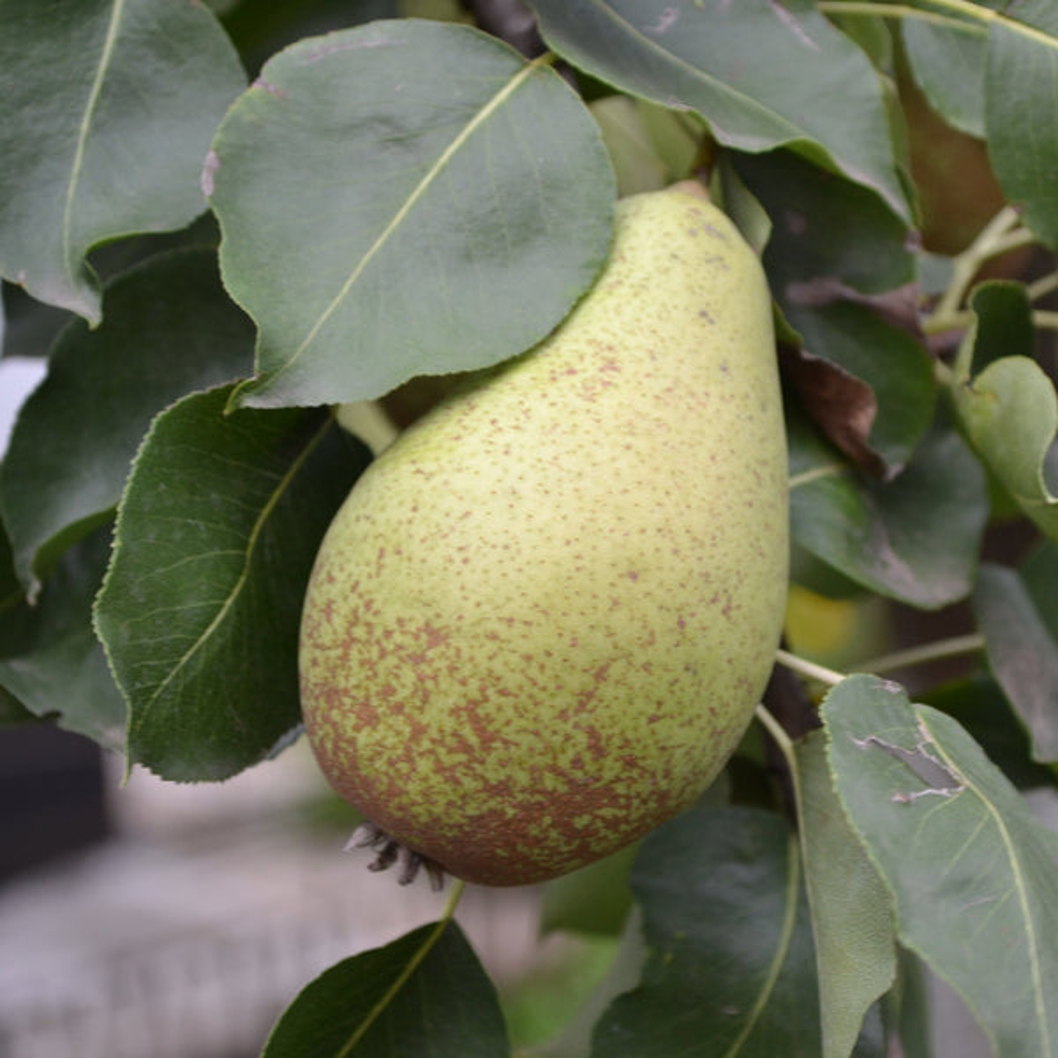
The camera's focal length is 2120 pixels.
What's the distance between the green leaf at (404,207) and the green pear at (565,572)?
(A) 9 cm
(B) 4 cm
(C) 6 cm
(C) 6 cm
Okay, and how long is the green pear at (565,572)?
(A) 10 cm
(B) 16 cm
(A) 10 cm
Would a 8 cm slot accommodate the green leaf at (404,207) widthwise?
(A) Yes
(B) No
(A) Yes
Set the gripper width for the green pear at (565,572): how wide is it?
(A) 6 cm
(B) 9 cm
(A) 6 cm
